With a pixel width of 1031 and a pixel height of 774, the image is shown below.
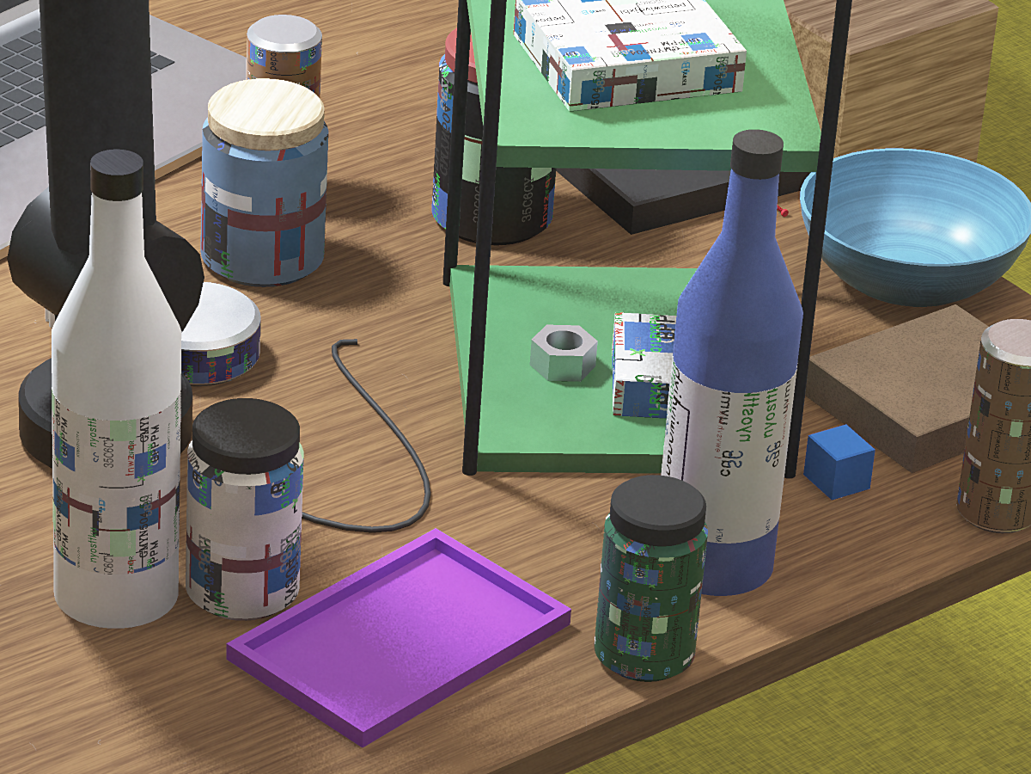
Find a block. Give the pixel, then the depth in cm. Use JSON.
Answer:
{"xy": [838, 462], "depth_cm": 240.2}

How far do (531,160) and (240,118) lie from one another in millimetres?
319

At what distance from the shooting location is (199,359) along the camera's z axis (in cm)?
247.2

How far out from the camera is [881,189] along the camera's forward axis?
269.9cm

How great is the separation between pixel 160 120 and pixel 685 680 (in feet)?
2.421

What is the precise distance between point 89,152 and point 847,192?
2.118 ft

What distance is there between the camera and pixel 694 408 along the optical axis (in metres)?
2.257

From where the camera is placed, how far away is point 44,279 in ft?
7.686

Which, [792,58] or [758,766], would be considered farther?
[758,766]

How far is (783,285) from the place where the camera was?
2.227 m

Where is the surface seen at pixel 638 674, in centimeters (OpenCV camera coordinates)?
(7.4, 17.2, 223.3)

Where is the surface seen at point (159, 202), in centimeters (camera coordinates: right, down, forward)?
(-25.6, -13.3, 269.0)

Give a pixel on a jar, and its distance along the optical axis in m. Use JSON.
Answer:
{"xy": [651, 578], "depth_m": 2.194}

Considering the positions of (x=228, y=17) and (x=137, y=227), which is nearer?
(x=137, y=227)

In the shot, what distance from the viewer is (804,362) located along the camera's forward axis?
7.835 feet

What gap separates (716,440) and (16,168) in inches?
26.61

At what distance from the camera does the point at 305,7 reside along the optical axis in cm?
296.2

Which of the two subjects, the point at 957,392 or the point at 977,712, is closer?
the point at 957,392

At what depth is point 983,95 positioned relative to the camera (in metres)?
4.202
